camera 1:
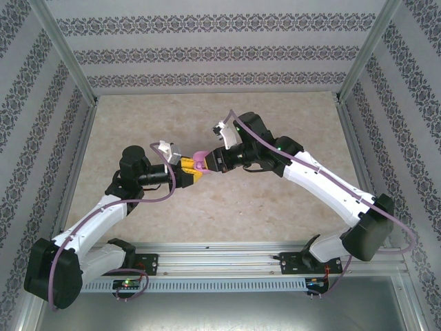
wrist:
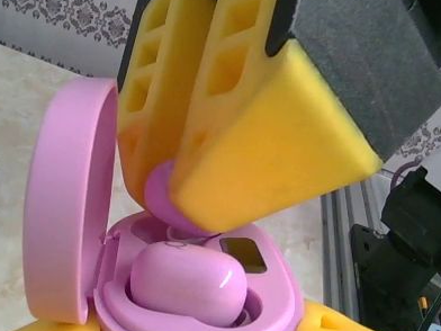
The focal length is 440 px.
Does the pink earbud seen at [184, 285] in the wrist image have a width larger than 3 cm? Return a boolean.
false

